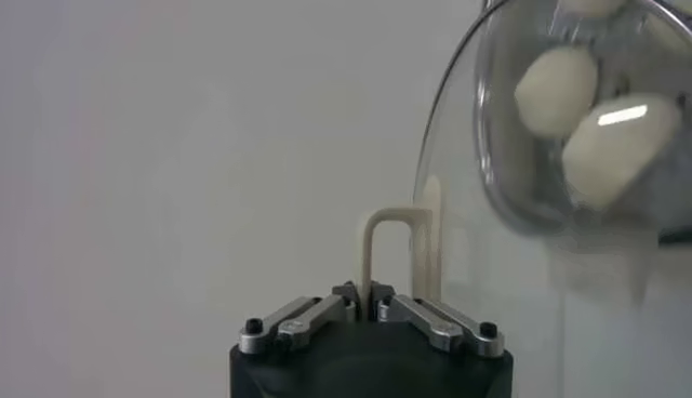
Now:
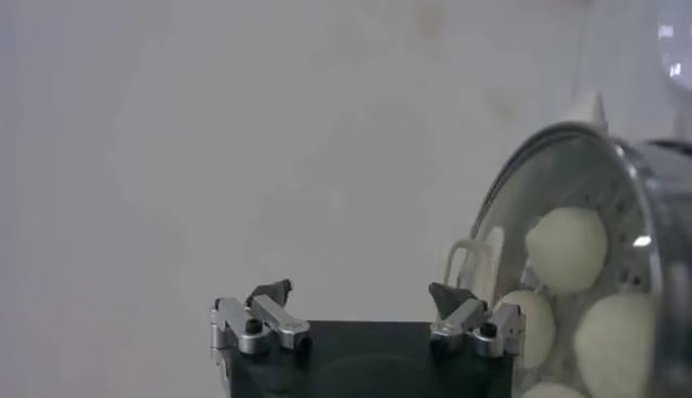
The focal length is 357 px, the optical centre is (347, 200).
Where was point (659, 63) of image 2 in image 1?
out of view
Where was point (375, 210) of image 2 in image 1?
[363, 77]
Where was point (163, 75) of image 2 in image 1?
out of view
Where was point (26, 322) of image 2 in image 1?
[41, 303]
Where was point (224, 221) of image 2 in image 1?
[205, 140]
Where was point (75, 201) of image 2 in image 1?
[40, 168]
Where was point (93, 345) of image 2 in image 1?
[116, 305]
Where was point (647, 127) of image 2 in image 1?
out of view
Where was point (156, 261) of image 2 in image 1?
[148, 203]
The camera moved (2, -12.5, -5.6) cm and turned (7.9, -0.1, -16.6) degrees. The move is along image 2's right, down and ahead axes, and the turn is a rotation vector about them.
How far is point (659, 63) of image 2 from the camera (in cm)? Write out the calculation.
Match in image 1: out of view, so can't triangulate
Depth by eye ≈ 54.0 cm
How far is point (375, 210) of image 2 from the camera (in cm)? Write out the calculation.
Match in image 1: (363, 77)
Lens distortion: small
With the camera's turn undone = (363, 77) rotated by (-7.9, 0.1, 16.6) degrees = (389, 139)
Parallax in y = 139 − 210 = -71 px
Pixels from centre = 139 − 200 = -61 px
Depth = (focal length × move down − pixels from centre × move ahead) ÷ parallax = (357 × (-12.5) − (-61) × (-5.6)) ÷ (-71) = (-4462.5 − 341.6) ÷ (-71) = -4804.1 ÷ (-71) = 67.7 cm
